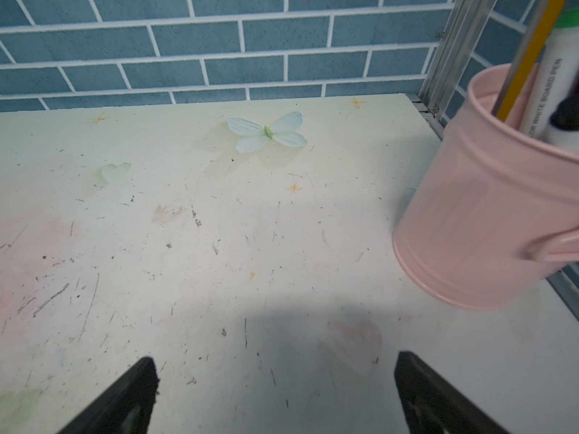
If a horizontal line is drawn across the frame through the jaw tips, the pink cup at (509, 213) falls above it.
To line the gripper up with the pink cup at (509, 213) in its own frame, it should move 0.115 m to the right and 0.040 m up.
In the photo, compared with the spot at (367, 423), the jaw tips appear higher.
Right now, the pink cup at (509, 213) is 0.130 m from the gripper tips.
